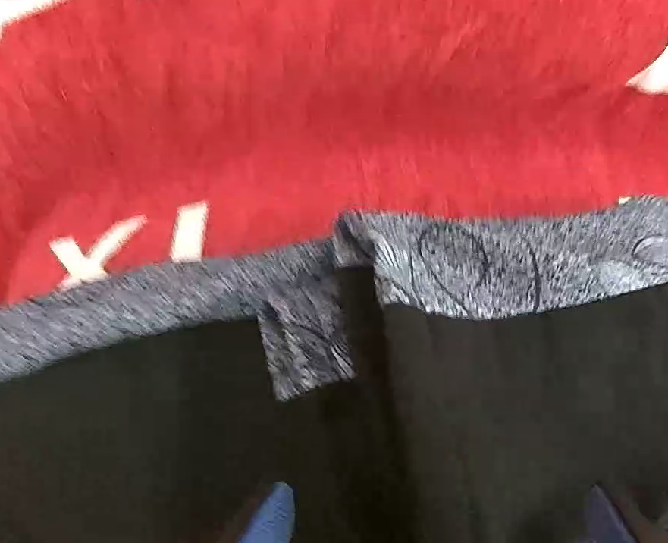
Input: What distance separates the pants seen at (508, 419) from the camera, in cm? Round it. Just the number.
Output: 14
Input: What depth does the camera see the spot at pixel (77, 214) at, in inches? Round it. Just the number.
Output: 8
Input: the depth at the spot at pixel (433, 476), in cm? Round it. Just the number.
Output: 13
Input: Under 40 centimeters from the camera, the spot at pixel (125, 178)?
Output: Yep
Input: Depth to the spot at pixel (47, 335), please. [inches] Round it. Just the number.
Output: 8
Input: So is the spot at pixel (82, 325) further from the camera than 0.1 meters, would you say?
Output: Yep
